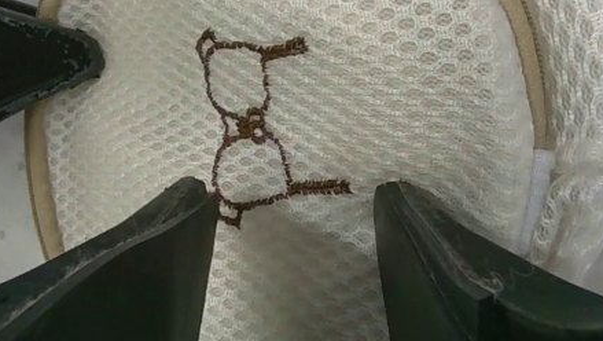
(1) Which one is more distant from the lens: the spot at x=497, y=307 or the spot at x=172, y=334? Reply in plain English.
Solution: The spot at x=172, y=334, by depth.
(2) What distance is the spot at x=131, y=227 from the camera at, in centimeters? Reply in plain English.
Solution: About 11cm.
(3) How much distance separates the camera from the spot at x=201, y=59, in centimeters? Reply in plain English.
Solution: Roughly 17cm.
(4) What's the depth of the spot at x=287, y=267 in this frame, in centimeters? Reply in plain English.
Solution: Close to 16cm.
